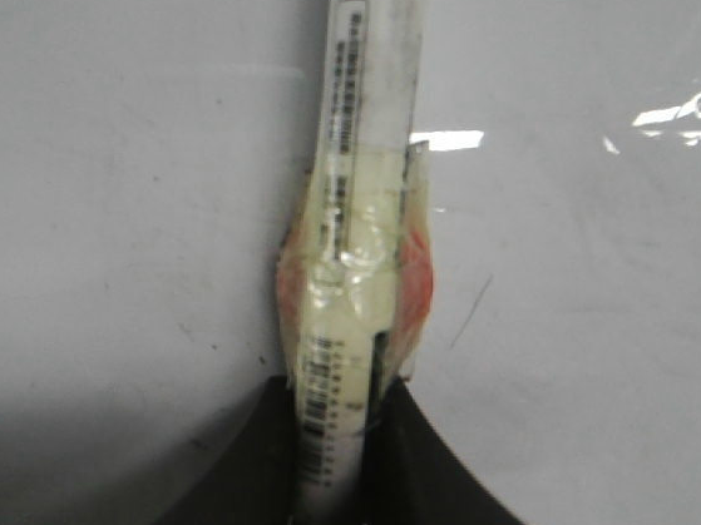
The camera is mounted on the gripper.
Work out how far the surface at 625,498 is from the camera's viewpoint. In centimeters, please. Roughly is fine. 15 centimeters
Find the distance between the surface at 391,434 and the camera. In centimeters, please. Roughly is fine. 9 centimeters
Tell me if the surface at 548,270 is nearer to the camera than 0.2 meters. yes
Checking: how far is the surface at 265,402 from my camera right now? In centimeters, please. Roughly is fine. 10 centimeters
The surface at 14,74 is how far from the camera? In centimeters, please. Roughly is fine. 11 centimeters
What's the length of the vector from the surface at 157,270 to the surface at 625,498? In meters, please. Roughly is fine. 0.12 meters
